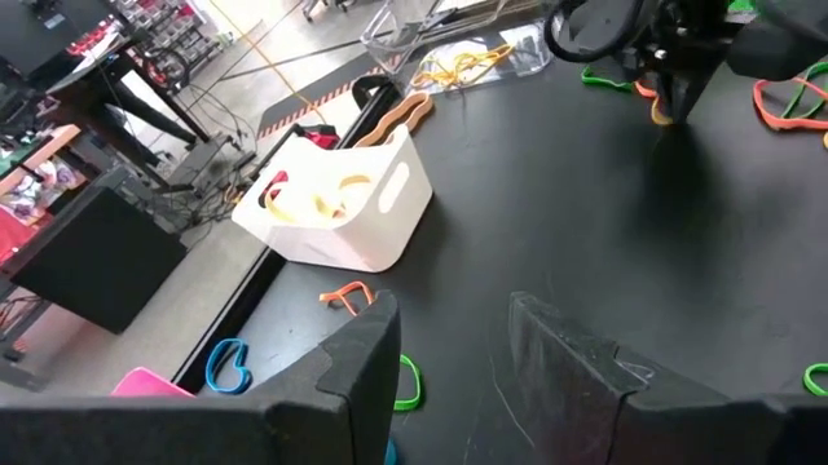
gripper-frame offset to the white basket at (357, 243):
6.6 cm left, 8.2 cm down and 26.1 cm forward.
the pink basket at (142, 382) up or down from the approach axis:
Down.
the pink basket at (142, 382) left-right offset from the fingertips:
26.2 cm left.
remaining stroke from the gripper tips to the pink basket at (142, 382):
21.3 cm.
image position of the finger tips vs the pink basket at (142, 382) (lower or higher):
Higher.
